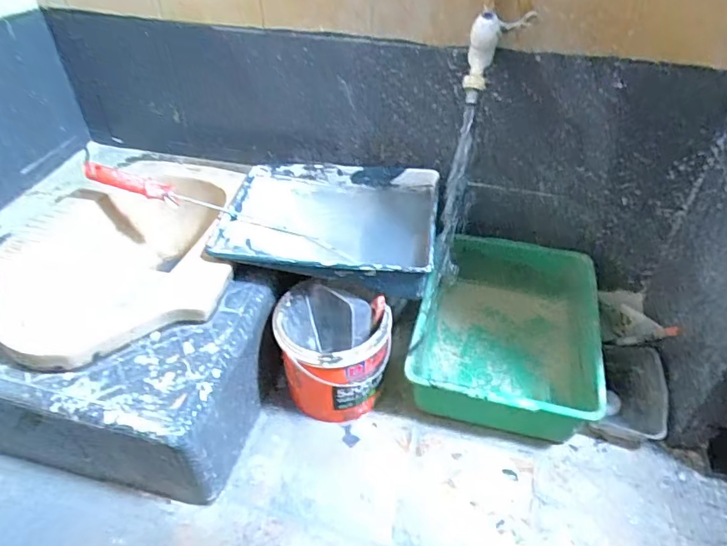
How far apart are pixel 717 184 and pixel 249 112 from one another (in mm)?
835

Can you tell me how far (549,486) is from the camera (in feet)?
2.581

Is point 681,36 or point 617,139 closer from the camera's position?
point 681,36

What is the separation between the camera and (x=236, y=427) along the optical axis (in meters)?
0.797

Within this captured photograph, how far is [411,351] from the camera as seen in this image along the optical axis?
2.725 ft

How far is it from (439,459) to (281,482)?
0.257 metres

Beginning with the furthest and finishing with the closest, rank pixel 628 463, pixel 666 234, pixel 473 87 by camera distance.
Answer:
pixel 666 234, pixel 628 463, pixel 473 87

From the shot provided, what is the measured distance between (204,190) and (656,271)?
2.956 ft

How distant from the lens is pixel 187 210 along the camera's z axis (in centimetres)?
103.3

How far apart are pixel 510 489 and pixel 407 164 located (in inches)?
23.72

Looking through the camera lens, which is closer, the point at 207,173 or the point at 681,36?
the point at 681,36

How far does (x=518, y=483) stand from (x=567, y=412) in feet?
0.478

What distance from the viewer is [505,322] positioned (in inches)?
40.48

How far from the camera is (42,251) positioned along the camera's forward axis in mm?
880

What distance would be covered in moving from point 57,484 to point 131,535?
15.7 cm

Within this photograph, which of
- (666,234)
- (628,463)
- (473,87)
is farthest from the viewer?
(666,234)

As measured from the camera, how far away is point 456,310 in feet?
3.403

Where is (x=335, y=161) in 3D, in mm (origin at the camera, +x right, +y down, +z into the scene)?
(-56, -225, 1021)

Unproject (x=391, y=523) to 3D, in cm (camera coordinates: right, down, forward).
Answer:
(4.1, 37.2, 74.9)

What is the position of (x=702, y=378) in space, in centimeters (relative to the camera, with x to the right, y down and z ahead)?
(50.9, 15.8, 75.9)

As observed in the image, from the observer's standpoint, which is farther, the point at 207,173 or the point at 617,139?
the point at 207,173

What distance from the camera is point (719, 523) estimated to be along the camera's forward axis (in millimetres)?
739

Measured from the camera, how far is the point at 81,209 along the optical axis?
0.940 meters
